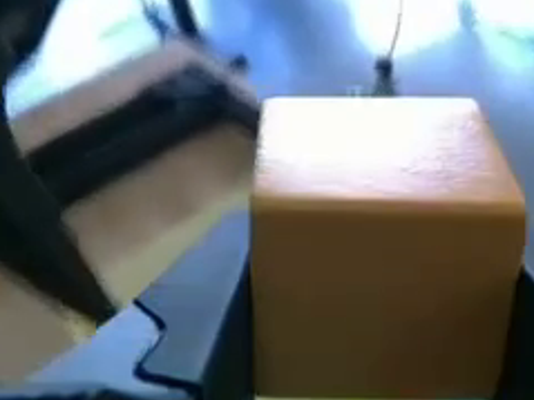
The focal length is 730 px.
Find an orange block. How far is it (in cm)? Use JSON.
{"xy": [387, 204], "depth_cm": 7.9}
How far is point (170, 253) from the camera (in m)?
0.484
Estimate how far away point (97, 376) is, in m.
0.060
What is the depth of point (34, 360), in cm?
43.0
